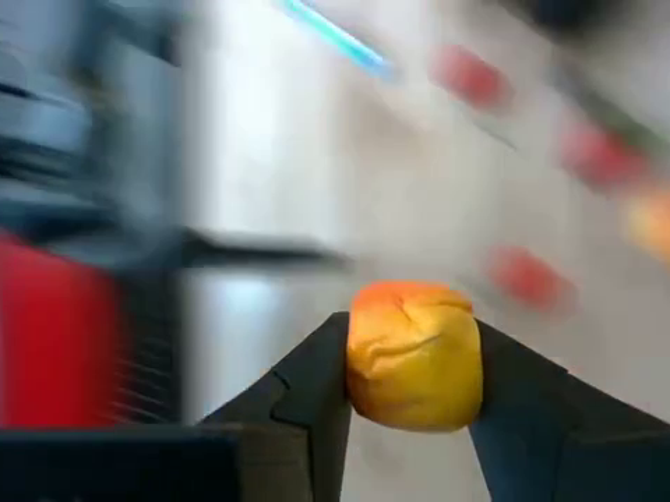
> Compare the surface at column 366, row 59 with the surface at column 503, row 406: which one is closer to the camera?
the surface at column 503, row 406
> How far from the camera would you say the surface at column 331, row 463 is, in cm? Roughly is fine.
8 cm
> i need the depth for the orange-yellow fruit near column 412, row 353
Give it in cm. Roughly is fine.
8 cm
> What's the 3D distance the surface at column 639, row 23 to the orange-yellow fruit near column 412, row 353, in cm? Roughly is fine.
22 cm
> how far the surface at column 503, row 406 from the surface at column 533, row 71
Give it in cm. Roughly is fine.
23 cm
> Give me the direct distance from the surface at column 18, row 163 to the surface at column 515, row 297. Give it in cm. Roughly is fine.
353 cm
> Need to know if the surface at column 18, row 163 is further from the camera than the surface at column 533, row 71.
yes
